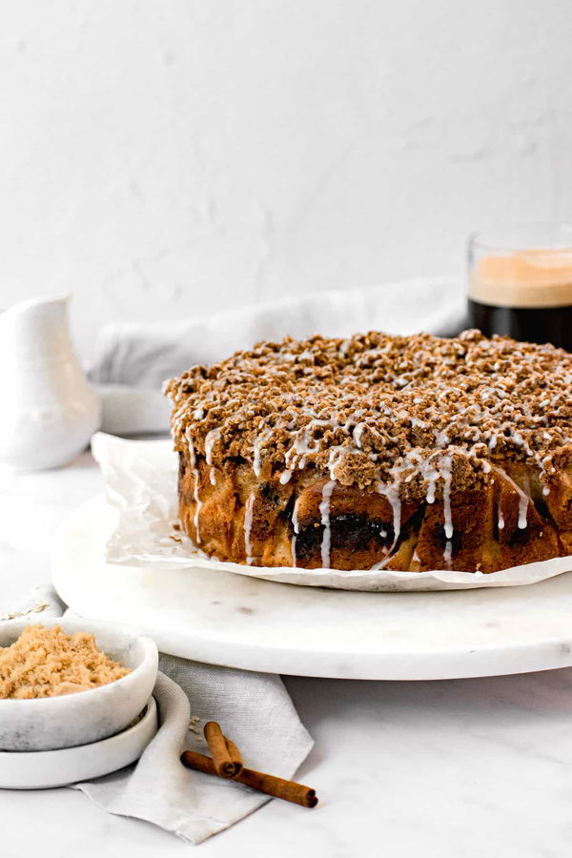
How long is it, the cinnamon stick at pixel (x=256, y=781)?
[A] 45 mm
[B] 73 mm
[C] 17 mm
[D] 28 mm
B
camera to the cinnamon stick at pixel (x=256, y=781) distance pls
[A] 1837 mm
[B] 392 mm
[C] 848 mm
C
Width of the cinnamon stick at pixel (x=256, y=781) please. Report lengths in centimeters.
0.9 cm
